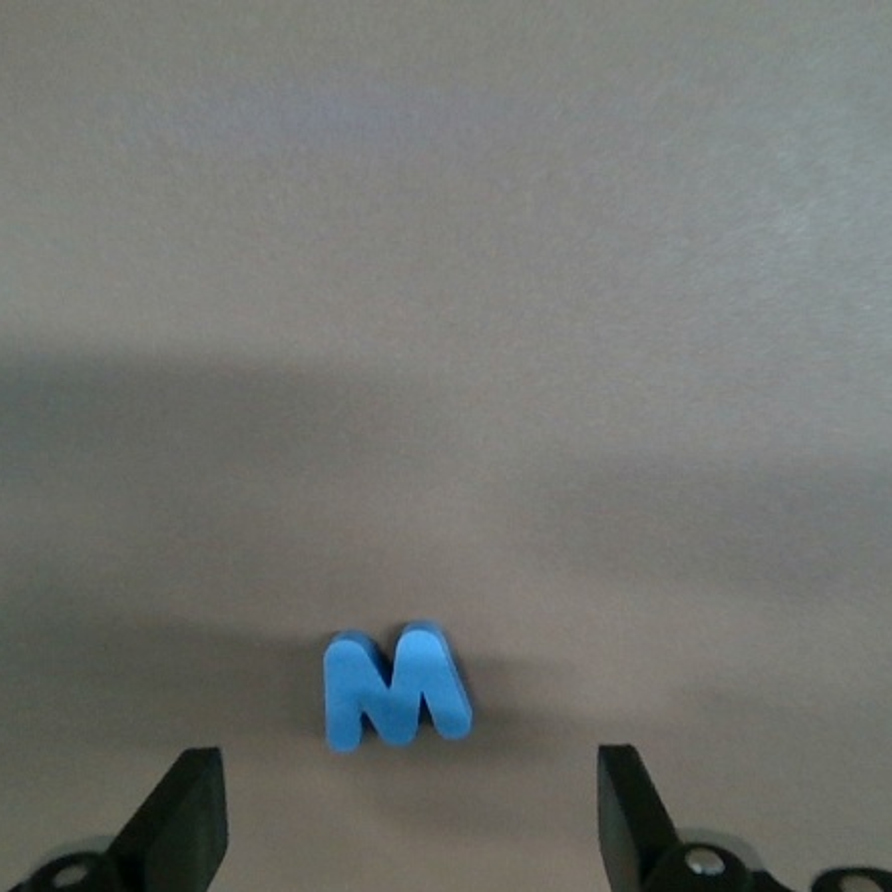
The lateral and vertical move bringing the gripper in line with the blue letter is 1.4 cm to the left and 0.5 cm up.
The fingertips would draw even with the blue letter after a forward move of 3.7 cm.
